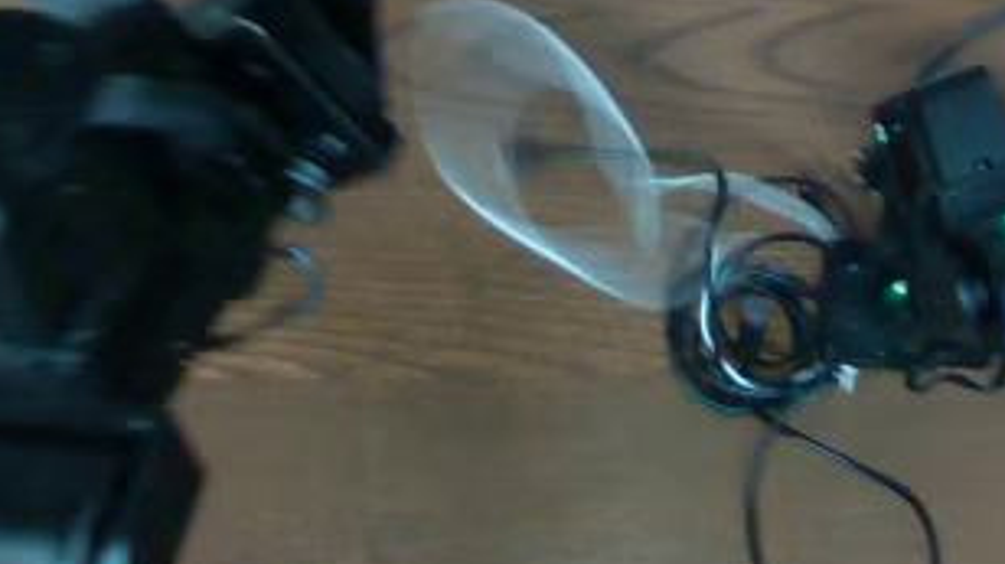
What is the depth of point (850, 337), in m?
0.811
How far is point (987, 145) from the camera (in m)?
0.701
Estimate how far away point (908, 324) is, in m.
0.782
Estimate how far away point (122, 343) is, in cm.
41.8
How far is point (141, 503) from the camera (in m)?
0.395
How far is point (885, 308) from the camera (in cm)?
79.5
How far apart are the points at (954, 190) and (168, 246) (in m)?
0.395
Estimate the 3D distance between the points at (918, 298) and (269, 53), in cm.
40.7
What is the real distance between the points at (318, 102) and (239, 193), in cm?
3.7
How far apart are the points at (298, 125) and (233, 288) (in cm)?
5.6
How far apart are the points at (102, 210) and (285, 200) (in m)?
0.103
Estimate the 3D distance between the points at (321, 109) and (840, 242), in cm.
41.1
